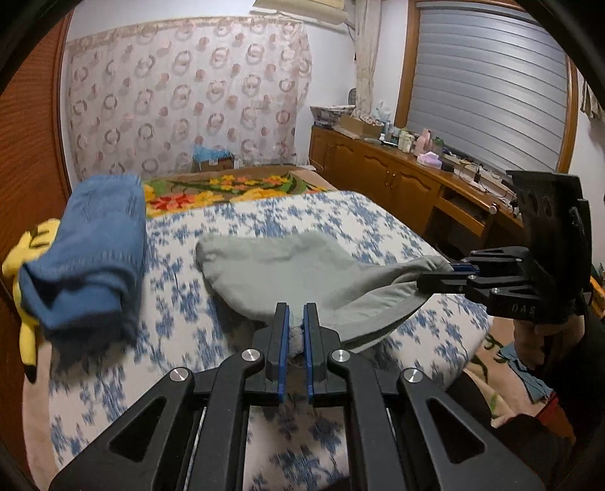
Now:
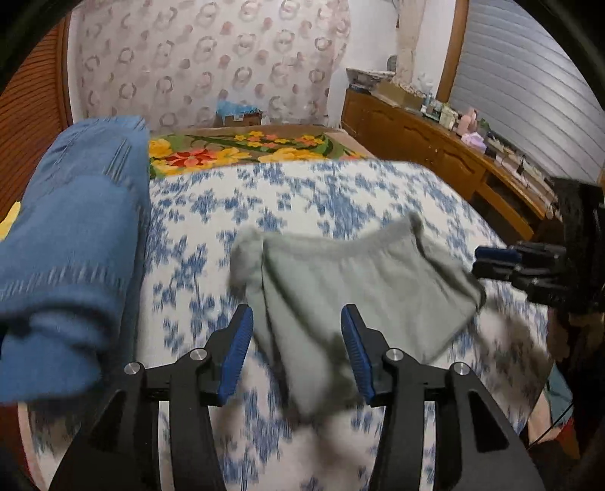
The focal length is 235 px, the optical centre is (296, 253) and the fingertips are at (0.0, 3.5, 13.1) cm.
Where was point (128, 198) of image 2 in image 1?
[139, 225]
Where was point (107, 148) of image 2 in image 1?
[122, 197]
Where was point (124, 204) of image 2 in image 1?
[137, 229]
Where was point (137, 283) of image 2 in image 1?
[141, 275]
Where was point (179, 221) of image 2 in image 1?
[165, 245]
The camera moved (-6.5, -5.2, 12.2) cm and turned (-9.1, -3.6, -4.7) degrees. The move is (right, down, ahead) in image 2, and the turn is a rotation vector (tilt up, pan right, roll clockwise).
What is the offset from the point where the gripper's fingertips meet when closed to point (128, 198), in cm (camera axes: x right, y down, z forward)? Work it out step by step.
Match in image 1: (139, 225)
Lens distortion: too large to triangulate
Estimated depth ≈ 12.4 cm
Right of the camera ≈ -11.2 cm
Down from the camera ≈ -3.7 cm
From the fingertips = (right, down, depth) − fingertips = (-11.2, -3.7, 12.4) − (0.0, 3.5, 13.1) = (-11.2, -7.2, -0.7) cm
Between the fingers? no
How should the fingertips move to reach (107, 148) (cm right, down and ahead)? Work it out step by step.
Match in image 1: (122, 197)
Lens distortion: too large to triangulate
Estimated depth ≈ 12.5 cm
Right of the camera ≈ -14.8 cm
Down from the camera ≈ -8.3 cm
From the fingertips = (right, down, depth) − fingertips = (-14.8, -8.3, 12.5) − (0.0, 3.5, 13.1) = (-14.8, -11.8, -0.6) cm
Between the fingers? no
